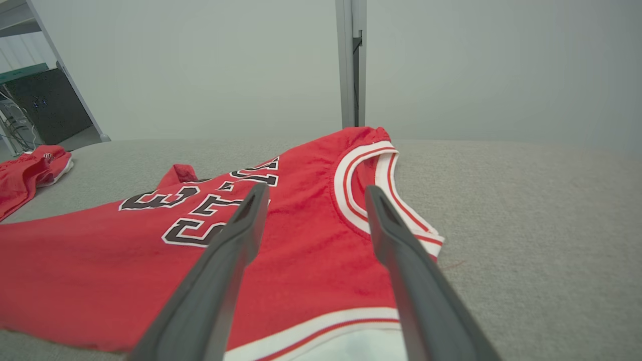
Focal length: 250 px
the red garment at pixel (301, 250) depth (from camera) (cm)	20
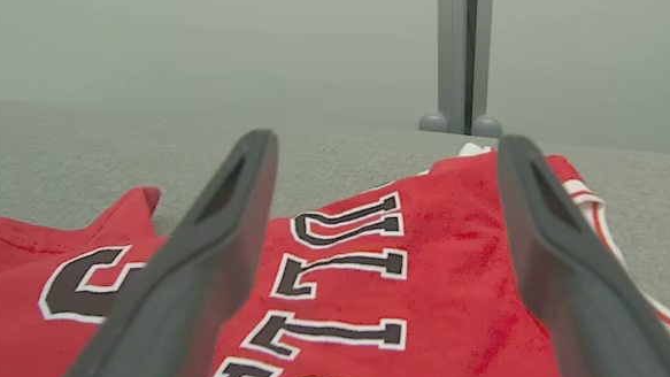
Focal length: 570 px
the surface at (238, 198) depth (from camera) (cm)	9
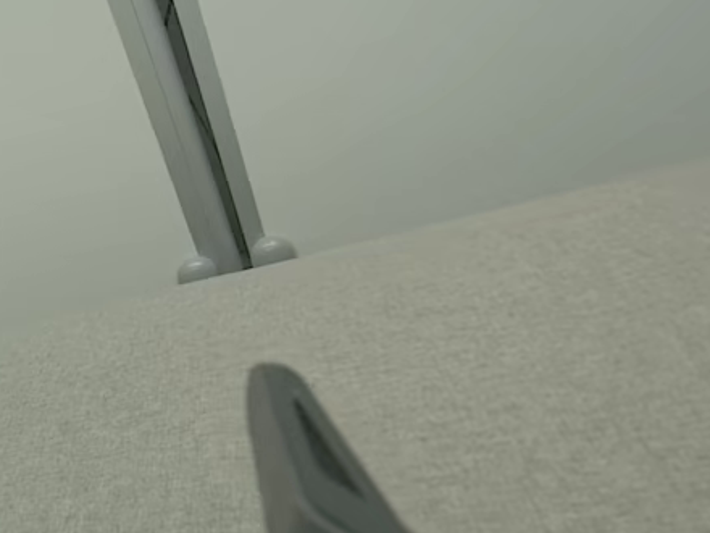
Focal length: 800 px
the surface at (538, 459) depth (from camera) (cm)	26
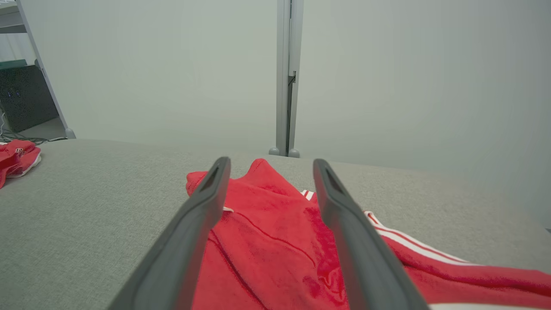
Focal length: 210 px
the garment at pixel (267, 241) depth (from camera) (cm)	18
